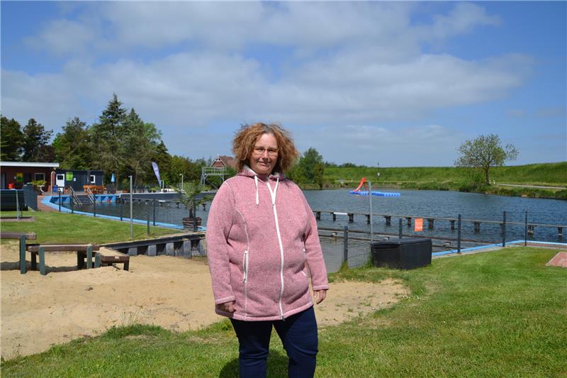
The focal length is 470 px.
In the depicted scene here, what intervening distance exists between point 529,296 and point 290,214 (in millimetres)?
5117

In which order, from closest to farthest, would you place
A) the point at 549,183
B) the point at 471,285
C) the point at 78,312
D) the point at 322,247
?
the point at 78,312 < the point at 471,285 < the point at 322,247 < the point at 549,183

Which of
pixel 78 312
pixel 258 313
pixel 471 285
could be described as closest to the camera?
pixel 258 313

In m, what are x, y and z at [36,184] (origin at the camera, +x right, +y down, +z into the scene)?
(-21.50, -0.37, 41.06)

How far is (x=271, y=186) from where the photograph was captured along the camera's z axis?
2734 millimetres

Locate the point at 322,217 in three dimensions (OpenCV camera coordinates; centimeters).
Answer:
(298, 215, 3575)

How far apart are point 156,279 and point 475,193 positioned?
2572 inches

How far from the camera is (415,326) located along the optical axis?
518 cm

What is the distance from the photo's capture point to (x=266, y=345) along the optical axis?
2.67 m

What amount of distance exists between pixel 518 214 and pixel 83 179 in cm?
3701

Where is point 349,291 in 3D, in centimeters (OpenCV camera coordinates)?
(111, 172, 795)

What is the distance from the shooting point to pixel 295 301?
2.61m

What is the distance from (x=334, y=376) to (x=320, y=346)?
0.90 metres

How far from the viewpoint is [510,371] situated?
140 inches

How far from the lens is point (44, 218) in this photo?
20.0 meters

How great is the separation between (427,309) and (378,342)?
1804mm

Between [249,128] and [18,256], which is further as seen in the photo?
[18,256]

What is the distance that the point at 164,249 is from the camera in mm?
15602

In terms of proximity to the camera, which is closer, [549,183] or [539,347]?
[539,347]

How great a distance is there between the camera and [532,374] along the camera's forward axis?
11.5ft

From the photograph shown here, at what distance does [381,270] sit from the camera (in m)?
9.67

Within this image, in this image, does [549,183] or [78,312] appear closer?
[78,312]

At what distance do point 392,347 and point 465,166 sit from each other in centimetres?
7464
